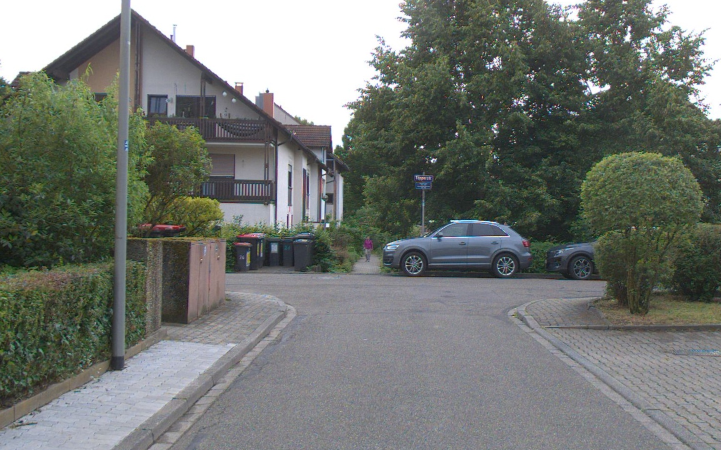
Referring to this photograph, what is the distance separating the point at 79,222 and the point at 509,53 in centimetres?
1969

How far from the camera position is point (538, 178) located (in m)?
26.1

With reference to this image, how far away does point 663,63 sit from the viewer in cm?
2710

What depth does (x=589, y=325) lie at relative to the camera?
12.0 m

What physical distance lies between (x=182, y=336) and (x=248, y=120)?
31322 millimetres

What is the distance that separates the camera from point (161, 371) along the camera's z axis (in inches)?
315

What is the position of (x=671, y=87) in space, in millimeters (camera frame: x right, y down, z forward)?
(9745, -4119, 24758)

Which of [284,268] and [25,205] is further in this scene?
[284,268]

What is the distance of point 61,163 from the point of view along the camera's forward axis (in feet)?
29.2

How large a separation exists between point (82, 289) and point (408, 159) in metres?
20.4

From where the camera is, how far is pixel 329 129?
64.9 meters

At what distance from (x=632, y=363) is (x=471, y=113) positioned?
17.8m

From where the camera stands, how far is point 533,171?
27.8 m

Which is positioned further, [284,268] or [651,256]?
[284,268]

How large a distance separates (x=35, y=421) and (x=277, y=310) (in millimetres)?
7445

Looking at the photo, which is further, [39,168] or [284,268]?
[284,268]

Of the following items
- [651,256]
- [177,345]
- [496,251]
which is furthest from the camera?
[496,251]

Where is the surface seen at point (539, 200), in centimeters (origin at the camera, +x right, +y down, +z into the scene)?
(585, -76, 2603)

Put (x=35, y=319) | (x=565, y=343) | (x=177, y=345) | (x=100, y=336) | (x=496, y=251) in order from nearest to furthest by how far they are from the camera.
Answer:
(x=35, y=319)
(x=100, y=336)
(x=177, y=345)
(x=565, y=343)
(x=496, y=251)

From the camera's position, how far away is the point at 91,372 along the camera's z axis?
24.4 ft

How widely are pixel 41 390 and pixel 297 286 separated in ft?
42.5

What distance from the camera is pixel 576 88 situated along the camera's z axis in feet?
89.5

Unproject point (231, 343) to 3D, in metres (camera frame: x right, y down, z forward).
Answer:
(-1.58, 1.39, 10.03)
